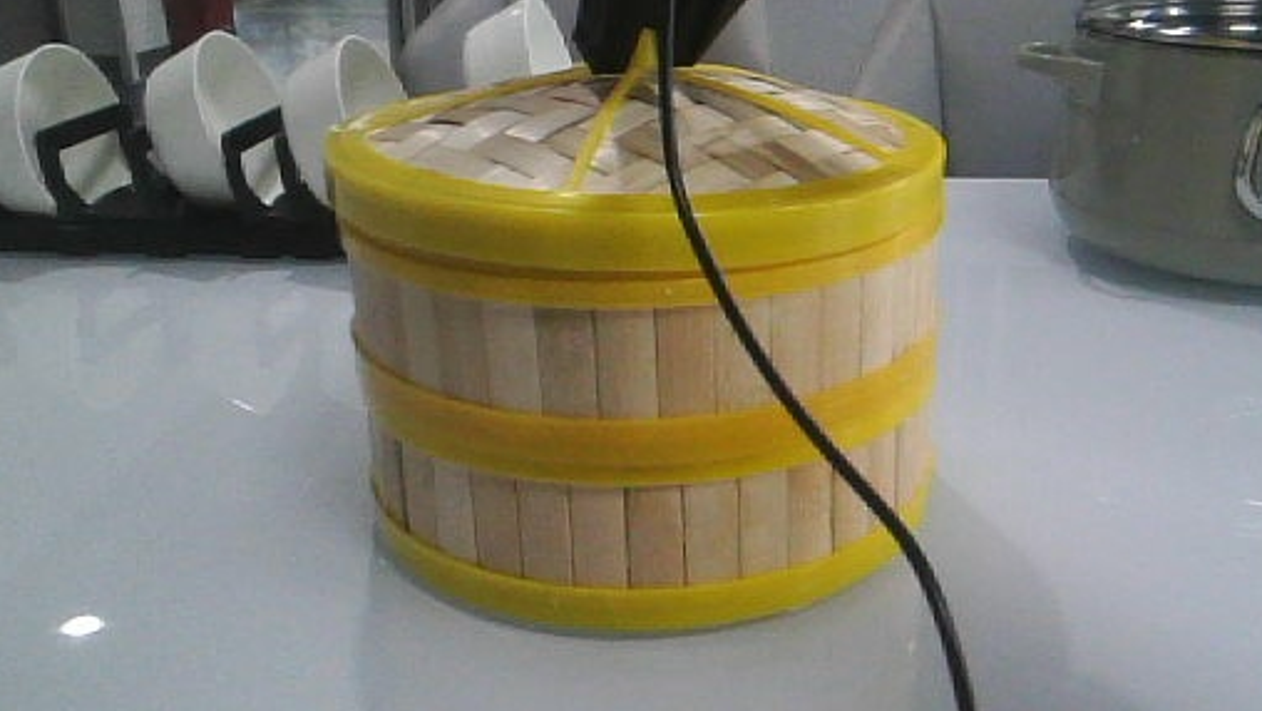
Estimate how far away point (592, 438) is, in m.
0.373
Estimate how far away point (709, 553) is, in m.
0.392
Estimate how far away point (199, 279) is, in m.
0.755
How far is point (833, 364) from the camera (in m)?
0.387
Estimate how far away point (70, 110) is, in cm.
83.6
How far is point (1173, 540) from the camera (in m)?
0.463
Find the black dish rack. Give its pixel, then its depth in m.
(314, 232), 0.759 m
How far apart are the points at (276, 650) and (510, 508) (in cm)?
9.2
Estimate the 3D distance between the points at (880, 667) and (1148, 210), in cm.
39.8
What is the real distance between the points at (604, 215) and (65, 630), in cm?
23.5
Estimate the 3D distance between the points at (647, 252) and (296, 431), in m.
0.271
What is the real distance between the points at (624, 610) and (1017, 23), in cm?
86.2
